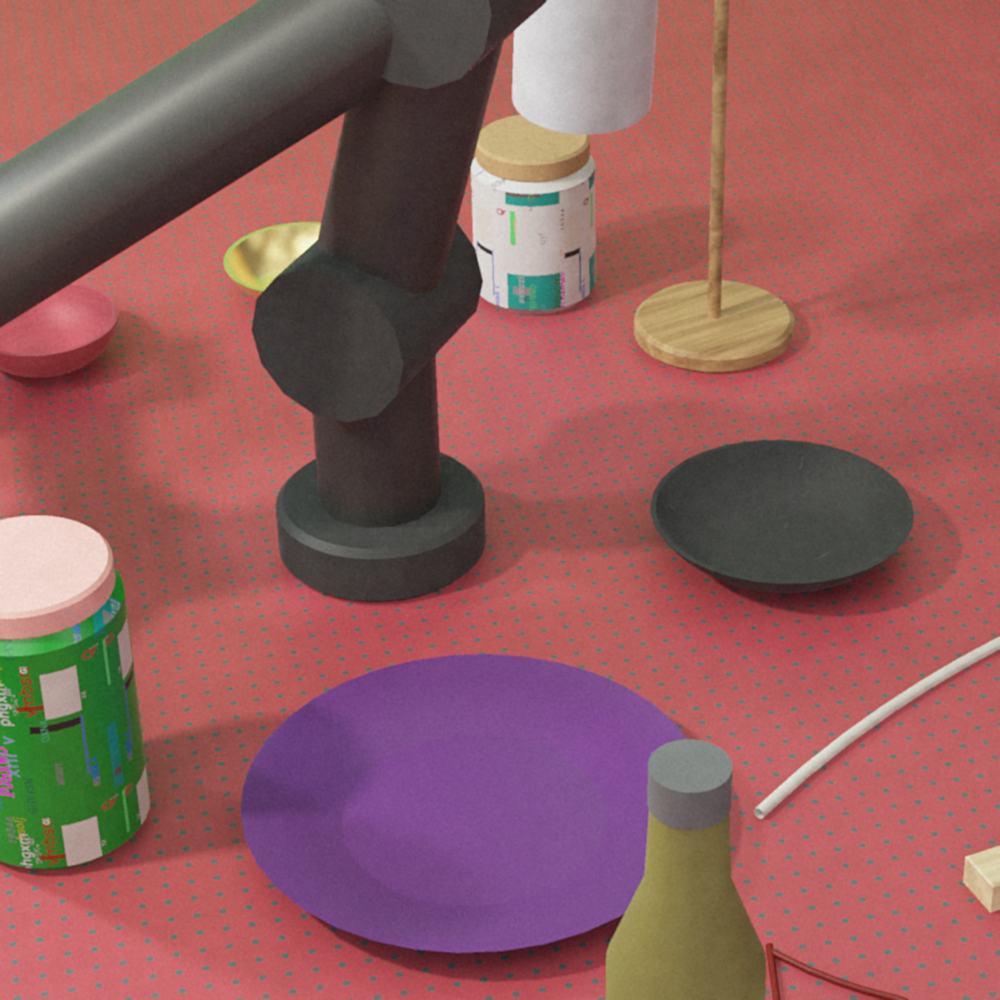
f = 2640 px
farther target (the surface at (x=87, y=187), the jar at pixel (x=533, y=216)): the jar at pixel (x=533, y=216)
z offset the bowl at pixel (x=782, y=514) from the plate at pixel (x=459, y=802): 20 cm
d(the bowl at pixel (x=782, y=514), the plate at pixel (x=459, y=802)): 30 cm
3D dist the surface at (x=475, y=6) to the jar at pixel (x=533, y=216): 44 cm
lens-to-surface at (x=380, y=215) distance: 131 cm
